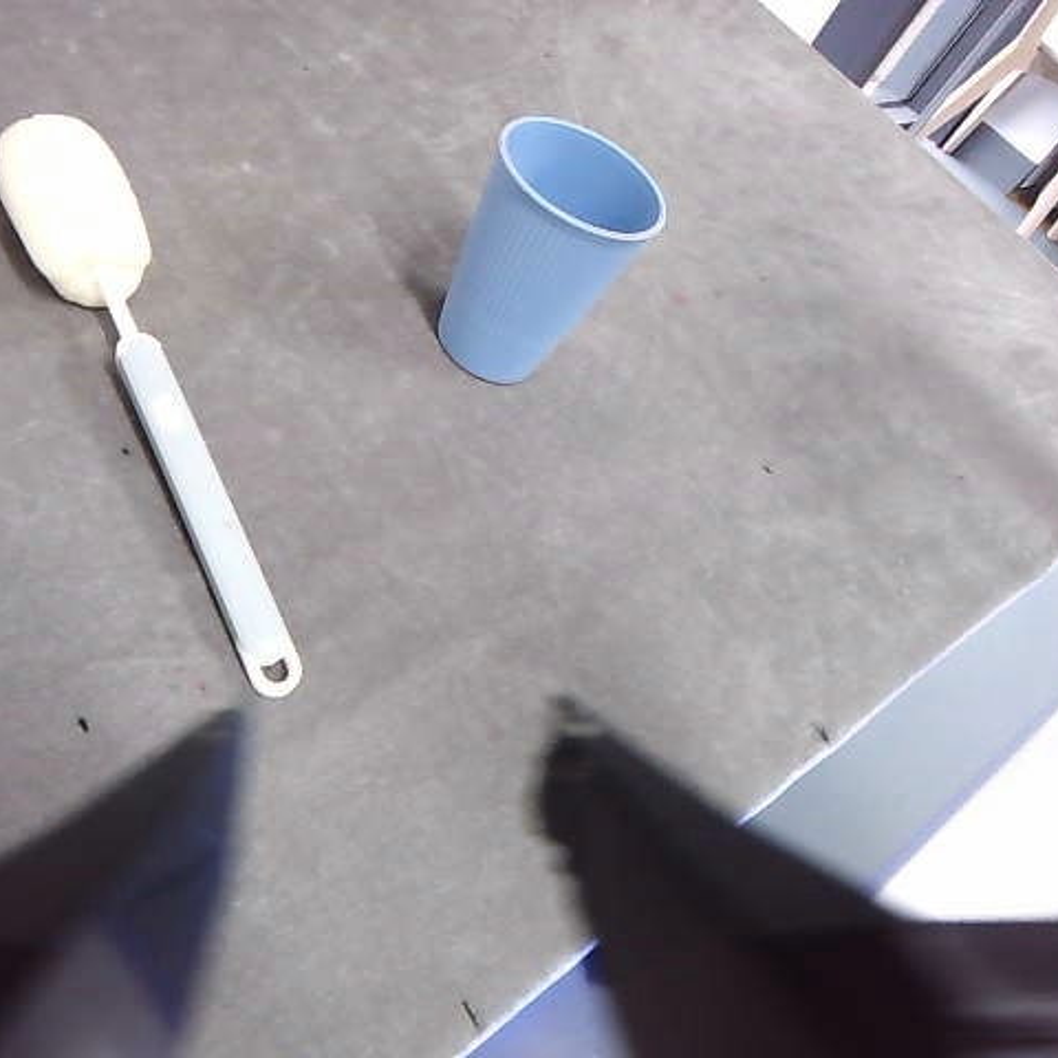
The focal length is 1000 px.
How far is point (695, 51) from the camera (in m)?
0.854
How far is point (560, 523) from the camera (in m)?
0.471
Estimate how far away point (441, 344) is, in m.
0.515
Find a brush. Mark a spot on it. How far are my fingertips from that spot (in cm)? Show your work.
Where the fingertips would meet: at (397, 732), depth ≈ 13.3 cm
Brush: at (188, 472), depth ≈ 39.2 cm
Forward = object depth − fingertip depth = 39.2 − 13.3 = 25.9 cm
Right of the fingertips ≈ -8.2 cm
Down from the fingertips ≈ -5.0 cm
Straight-line distance = √(forward² + right² + down²) = √(25.9² + (-8.2)² + (-5.0)²) = 27.6 cm
